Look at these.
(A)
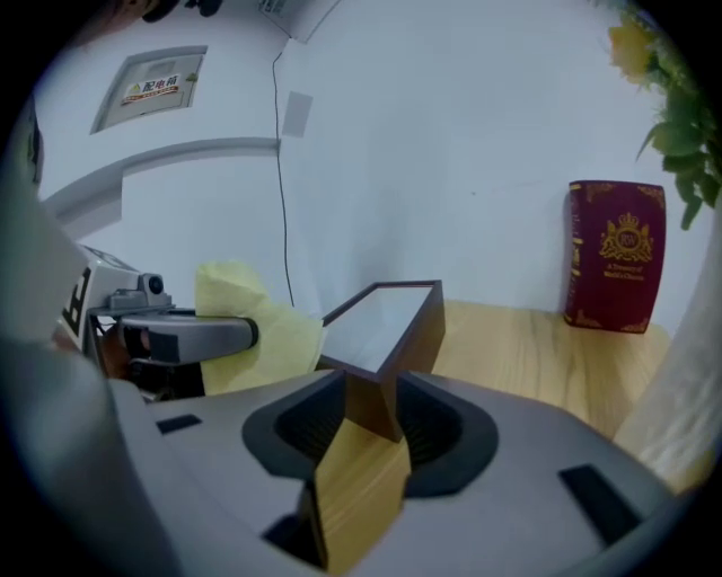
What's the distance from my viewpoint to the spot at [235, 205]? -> 52.5cm
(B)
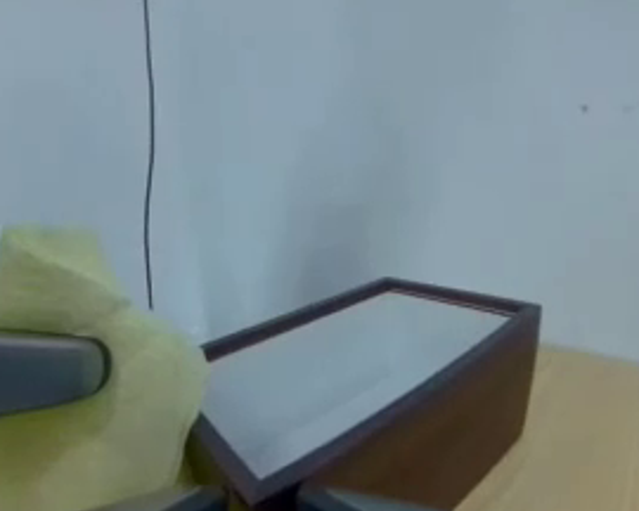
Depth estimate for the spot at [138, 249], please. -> 64.1cm
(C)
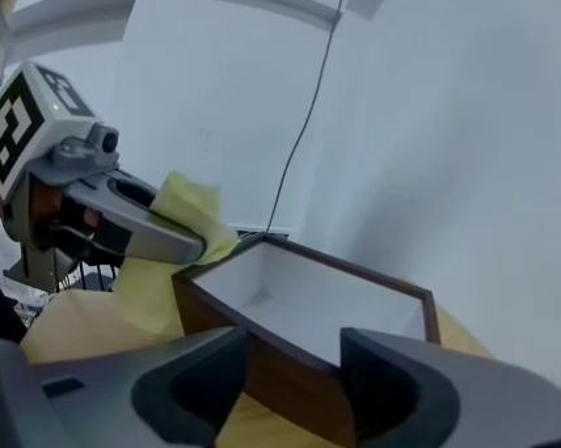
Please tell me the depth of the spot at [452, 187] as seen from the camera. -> 27.4cm
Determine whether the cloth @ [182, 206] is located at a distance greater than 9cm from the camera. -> Yes
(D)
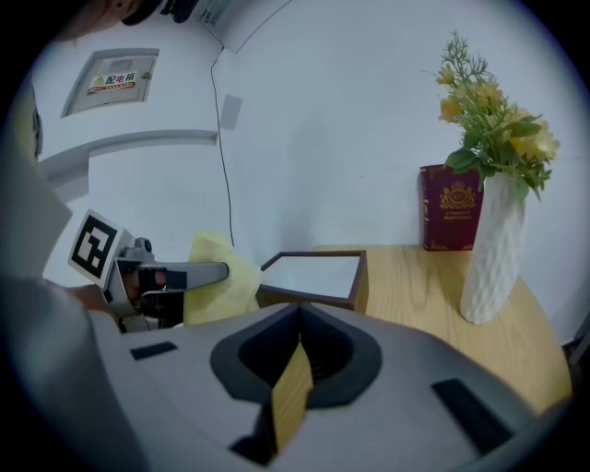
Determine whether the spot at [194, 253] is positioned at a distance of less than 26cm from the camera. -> Yes
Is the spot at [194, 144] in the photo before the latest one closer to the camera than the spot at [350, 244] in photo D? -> No
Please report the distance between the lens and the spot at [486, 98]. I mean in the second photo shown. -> 35.8cm
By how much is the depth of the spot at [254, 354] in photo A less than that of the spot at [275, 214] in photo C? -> 60.9cm
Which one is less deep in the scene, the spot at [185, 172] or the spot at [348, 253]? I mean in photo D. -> The spot at [348, 253]
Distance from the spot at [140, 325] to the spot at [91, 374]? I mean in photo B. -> 3.0cm
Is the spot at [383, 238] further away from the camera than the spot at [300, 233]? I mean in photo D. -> No
